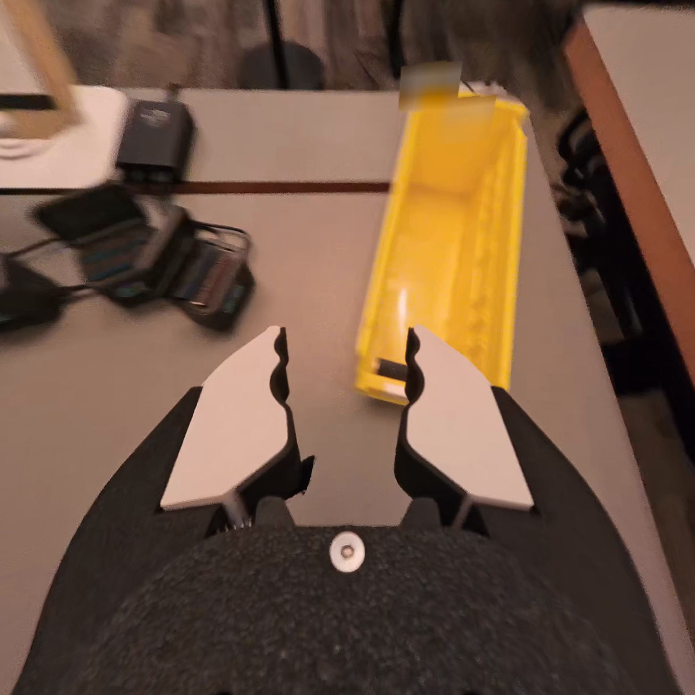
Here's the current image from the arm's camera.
Operator: Let me know the depth of the point at 243,41.
Robot: 141.3 centimetres
Operator: Not the pixel distance, the real one: how far is the point at 174,134 from the point at 275,20?
Robot: 123.7 centimetres
Operator: Looking at this photo, what's the depth of the point at 500,326?
Robot: 22.3 centimetres
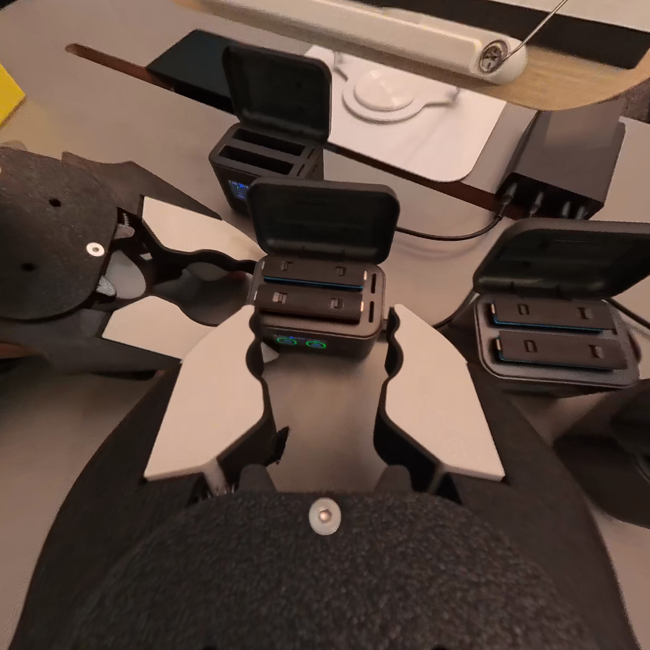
Operator: Let me know the depth of the point at 621,410.
Robot: 12.5 centimetres
Operator: Not the pixel distance, the real one: how far is the point at 457,251 from the point at 566,598?
Robot: 21.4 centimetres
Operator: Looking at this photo, what's the depth of the point at 538,361?
Robot: 13.0 centimetres
